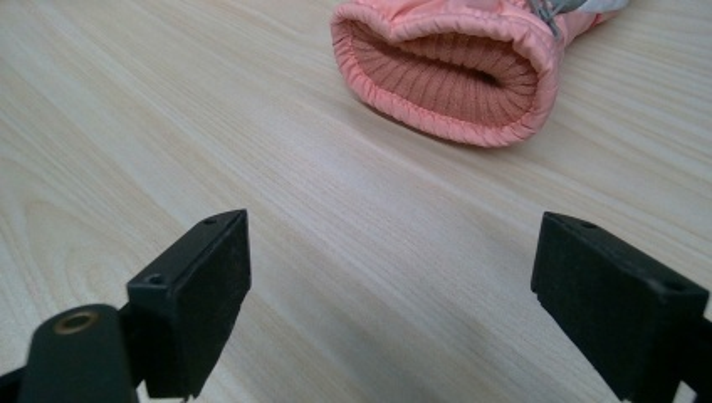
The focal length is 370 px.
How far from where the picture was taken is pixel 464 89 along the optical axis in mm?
152

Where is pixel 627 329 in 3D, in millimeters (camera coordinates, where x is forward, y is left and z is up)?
(66, -50, -23)

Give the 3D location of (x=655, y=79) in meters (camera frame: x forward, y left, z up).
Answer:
(0.180, -0.150, 0.061)

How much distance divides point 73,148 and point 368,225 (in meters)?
0.152

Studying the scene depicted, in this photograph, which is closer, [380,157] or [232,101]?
[380,157]

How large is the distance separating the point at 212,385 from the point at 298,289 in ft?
0.137

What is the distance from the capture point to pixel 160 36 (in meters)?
0.222

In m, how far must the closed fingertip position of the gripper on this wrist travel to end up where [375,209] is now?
0.040

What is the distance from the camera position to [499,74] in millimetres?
142

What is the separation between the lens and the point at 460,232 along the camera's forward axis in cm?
14.5

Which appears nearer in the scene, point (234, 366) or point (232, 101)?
point (234, 366)

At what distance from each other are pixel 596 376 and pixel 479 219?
0.065 m

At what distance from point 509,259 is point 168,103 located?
0.593ft

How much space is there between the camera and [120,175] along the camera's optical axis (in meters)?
0.168

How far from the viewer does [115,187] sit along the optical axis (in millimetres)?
165

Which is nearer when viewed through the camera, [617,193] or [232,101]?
[617,193]

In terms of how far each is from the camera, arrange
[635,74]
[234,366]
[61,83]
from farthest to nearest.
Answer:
1. [61,83]
2. [635,74]
3. [234,366]

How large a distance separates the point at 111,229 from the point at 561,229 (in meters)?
0.166

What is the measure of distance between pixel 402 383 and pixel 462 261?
1.94 inches

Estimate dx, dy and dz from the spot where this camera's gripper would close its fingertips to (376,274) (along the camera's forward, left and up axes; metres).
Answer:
(0.025, 0.001, -0.021)

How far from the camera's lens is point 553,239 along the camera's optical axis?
0.086 m

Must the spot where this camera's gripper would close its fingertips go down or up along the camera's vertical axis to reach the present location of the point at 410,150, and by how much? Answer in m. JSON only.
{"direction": "up", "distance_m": 0.030}

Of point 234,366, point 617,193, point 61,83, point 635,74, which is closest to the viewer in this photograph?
point 234,366

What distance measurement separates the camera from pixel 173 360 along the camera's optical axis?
0.211 ft

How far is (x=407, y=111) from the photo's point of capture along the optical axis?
0.540ft

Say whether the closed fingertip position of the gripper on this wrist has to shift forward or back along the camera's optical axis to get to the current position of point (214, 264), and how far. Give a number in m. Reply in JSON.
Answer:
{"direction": "back", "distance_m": 0.036}

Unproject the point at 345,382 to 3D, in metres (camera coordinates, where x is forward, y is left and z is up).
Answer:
(0.120, 0.003, -0.060)
